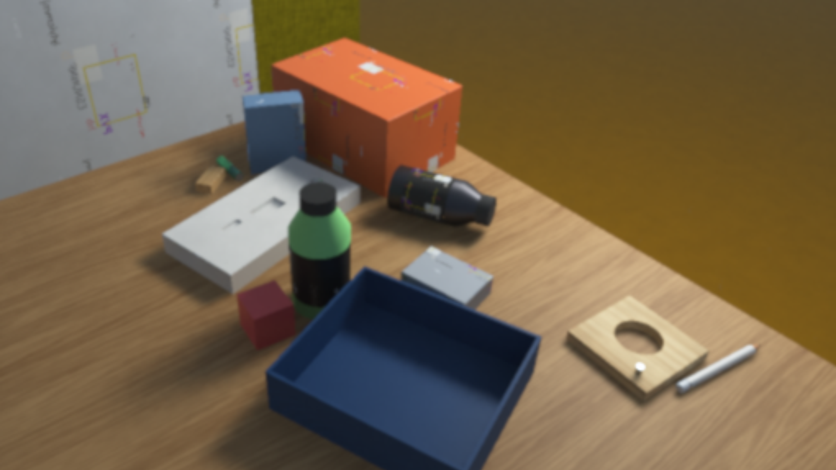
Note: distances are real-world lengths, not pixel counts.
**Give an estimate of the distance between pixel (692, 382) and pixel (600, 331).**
7.5 cm

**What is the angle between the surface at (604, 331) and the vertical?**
90°

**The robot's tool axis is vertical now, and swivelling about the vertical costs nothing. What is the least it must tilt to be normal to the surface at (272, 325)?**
90°

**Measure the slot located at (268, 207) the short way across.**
1.8 cm

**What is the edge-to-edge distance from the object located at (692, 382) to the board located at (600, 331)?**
0.5 cm

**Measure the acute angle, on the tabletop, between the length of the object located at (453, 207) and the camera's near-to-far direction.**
71°

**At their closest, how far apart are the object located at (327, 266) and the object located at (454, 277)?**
4.5 cm

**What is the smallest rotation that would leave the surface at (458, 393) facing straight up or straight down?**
0°

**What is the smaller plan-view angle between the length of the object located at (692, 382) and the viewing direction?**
55°

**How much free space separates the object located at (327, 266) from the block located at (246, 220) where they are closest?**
4.0 cm

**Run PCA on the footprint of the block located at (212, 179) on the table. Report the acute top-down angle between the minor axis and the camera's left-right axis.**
8°

